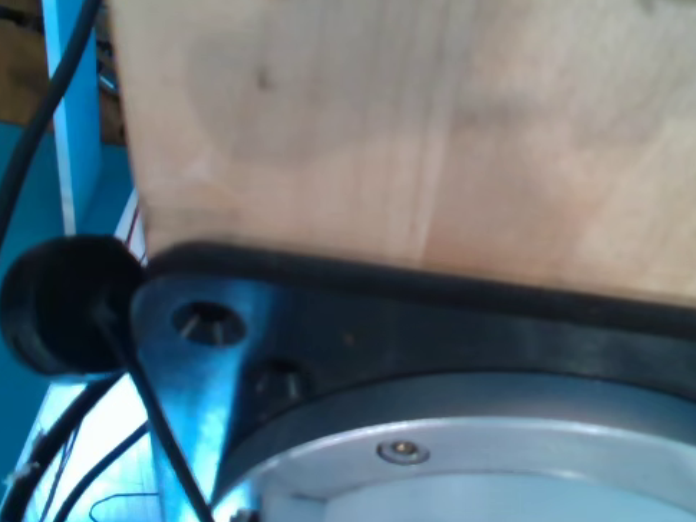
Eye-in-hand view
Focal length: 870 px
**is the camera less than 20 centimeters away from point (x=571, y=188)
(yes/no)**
yes

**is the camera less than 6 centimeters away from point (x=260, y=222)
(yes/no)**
no

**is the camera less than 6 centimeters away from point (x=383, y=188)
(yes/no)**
no

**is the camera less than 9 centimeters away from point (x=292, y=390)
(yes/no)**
no

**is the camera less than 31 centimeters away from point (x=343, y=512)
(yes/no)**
yes

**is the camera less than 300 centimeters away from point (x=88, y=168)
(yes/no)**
yes

